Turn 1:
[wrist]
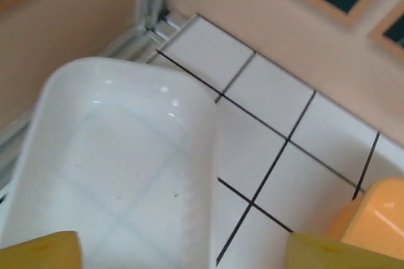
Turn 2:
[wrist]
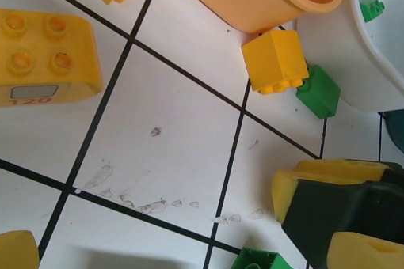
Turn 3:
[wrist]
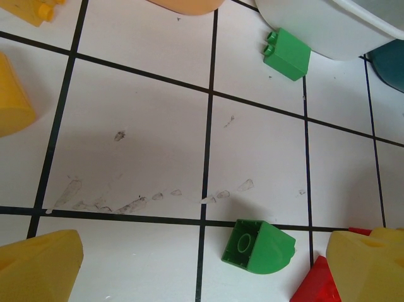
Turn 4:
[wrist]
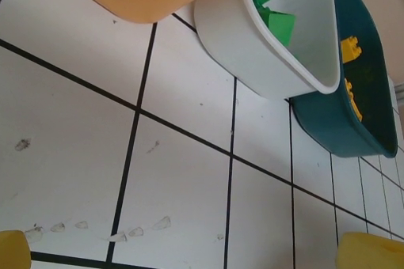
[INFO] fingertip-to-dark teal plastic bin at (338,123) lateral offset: 6.7 inches to the right.
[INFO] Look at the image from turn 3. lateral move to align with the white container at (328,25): 4.2 inches to the right.
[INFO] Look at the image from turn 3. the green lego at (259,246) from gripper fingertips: 2.8 inches.
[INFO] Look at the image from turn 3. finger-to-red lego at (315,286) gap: 5.5 inches.
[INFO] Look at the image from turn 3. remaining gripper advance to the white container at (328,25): 6.7 inches.
